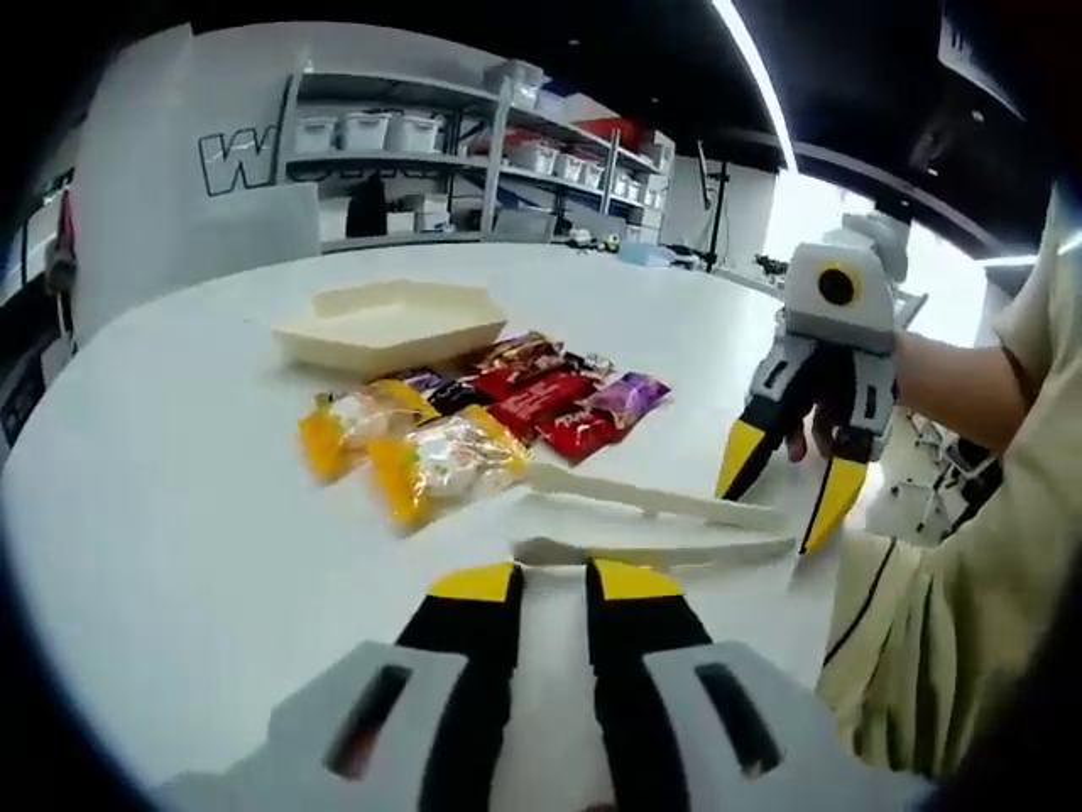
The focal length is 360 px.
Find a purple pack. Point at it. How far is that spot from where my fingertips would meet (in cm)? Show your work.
Where the fingertips would meet: at (540, 544), depth ≈ 12.4 cm
Purple pack: at (626, 400), depth ≈ 22.7 cm
Forward = object depth - fingertip depth = 22.7 - 12.4 = 10.3 cm
Right of the fingertips ≈ 5.3 cm
Down from the fingertips ≈ -5.5 cm
Distance = sqrt(forward^2 + right^2 + down^2) = sqrt(10.3^2 + 5.3^2 + (-5.5)^2) = 12.8 cm
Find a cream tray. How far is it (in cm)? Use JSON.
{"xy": [393, 322], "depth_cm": 33.1}
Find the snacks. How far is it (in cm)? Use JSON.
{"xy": [482, 415], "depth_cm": 19.1}
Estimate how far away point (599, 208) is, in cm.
343.2
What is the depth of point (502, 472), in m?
0.17
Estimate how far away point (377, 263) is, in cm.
69.2
